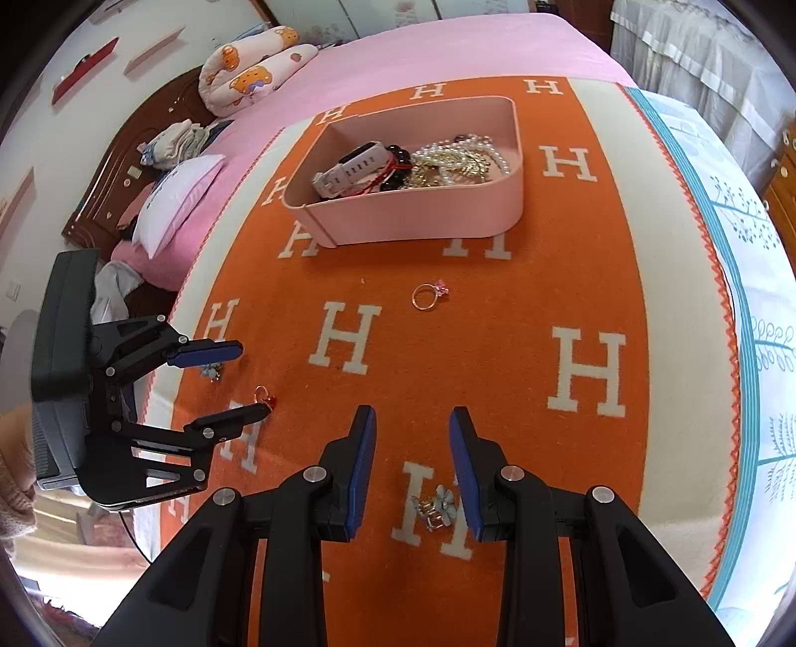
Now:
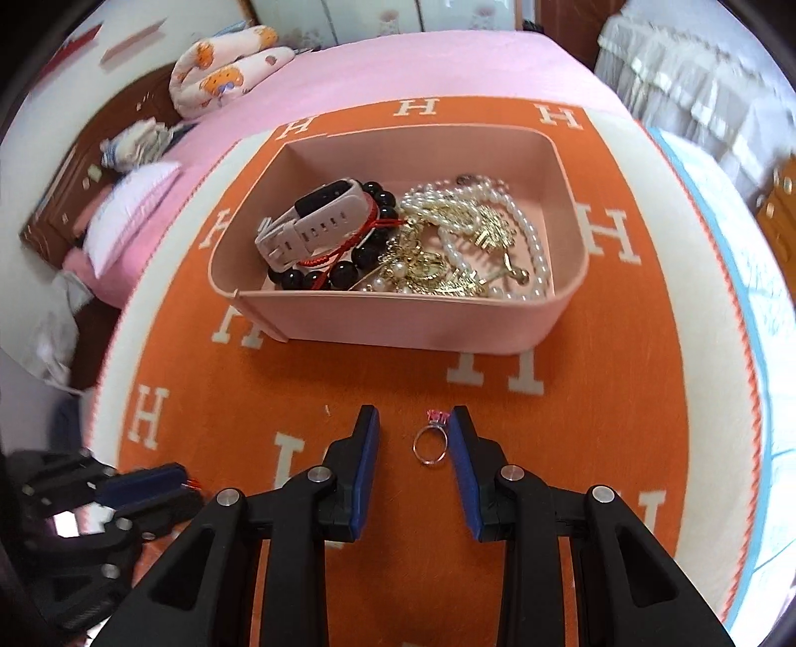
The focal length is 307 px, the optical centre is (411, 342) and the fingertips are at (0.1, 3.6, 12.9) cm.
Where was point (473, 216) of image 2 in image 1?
[461, 157]
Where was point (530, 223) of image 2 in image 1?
[504, 159]
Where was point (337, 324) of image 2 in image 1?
[370, 220]
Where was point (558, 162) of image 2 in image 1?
[514, 115]
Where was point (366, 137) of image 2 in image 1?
[388, 115]
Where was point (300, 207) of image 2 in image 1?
[343, 161]
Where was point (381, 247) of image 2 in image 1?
[400, 182]
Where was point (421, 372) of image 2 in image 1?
[425, 252]
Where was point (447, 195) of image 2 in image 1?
[445, 147]
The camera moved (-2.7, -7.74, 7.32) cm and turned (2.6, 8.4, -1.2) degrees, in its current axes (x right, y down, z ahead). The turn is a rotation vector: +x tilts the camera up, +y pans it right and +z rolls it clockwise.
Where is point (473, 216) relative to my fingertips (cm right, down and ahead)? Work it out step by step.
Match in image 1: (461, 157)
Lens distortion: too large to triangulate
Depth by eye: about 18.5 cm
Right of the camera: about 4.1 cm
Down from the camera: about -8.2 cm
Offset = (right, down, depth) - fingertips = (4.1, -8.2, 18.5) - (0.1, 3.6, 12.9) = (4.0, -11.8, 5.6) cm
Would closing now pinch that exact spot? no
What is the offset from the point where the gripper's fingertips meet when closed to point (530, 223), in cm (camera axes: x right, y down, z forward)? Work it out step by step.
Match in image 1: (504, 159)
Lens distortion: too large to triangulate
Depth by eye: about 18.8 cm
Right of the camera: about 8.2 cm
Down from the camera: about -8.2 cm
Offset = (right, down, depth) - fingertips = (8.2, -8.2, 18.8) - (0.1, 3.6, 12.9) = (8.1, -11.8, 5.9) cm
Would closing now pinch that exact spot? no
